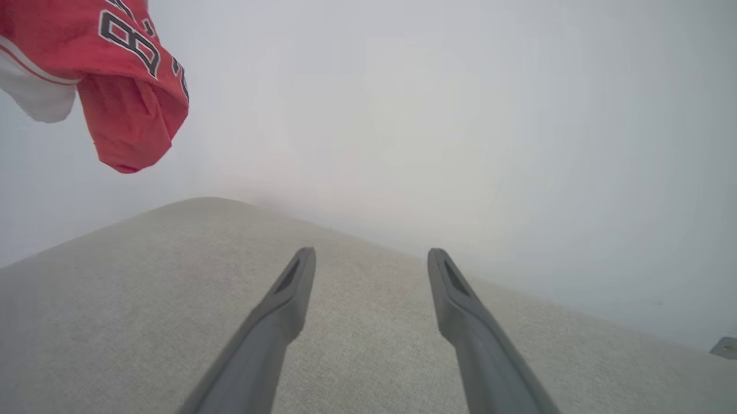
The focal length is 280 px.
point 75,257 observed depth = 397 mm
point 542,323 distance from viewpoint = 299 mm
farther one between point 228,247 and point 307,261 = point 228,247
camera-to-point 619,171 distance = 386 mm
point 226,72–point 425,200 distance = 552 mm
point 542,323 to point 619,171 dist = 261 mm
point 226,72 distance from lens = 653 mm
